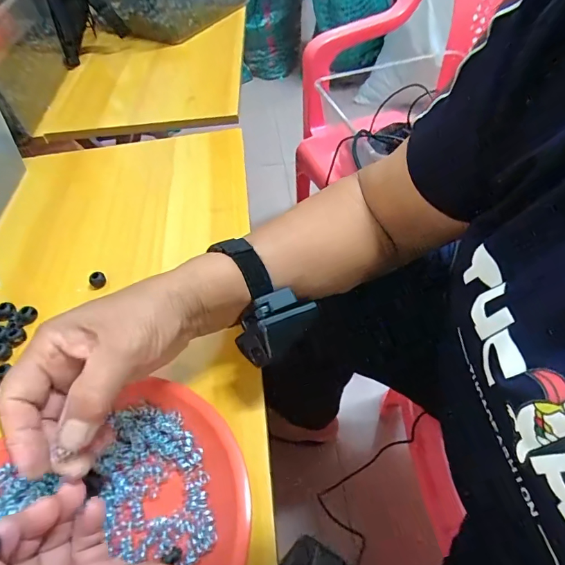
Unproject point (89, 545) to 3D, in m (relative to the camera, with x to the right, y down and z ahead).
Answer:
(-0.108, 0.147, 0.226)

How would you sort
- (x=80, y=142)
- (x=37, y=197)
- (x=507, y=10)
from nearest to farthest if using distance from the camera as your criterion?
(x=507, y=10) → (x=37, y=197) → (x=80, y=142)

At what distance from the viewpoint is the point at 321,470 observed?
74.9cm

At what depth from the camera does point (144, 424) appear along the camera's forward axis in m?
0.297

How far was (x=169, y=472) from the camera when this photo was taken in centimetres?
28.4

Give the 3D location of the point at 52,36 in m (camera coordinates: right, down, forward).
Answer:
(-0.407, -0.435, 0.714)

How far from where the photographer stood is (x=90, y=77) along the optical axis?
0.782m

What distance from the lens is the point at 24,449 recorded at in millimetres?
204

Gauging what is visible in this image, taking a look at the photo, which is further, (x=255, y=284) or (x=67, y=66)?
(x=67, y=66)

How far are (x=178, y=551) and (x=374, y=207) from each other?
0.927 feet

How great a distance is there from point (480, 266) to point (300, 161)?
70.5 centimetres

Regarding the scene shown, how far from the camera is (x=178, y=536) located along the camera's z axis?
258 millimetres

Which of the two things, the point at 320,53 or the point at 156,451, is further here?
the point at 320,53

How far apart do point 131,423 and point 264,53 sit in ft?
5.697

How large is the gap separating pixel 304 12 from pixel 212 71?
49.28 inches

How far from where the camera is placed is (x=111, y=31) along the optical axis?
829mm

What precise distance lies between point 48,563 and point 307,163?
0.808 metres

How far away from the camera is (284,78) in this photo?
1762 mm

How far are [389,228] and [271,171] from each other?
105.5cm

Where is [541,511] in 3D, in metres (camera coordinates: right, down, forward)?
(0.120, 0.106, 0.187)

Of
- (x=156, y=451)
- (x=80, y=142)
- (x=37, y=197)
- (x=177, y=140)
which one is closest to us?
(x=156, y=451)

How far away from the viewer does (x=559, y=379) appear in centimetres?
18.3

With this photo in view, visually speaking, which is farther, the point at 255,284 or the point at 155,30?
the point at 155,30
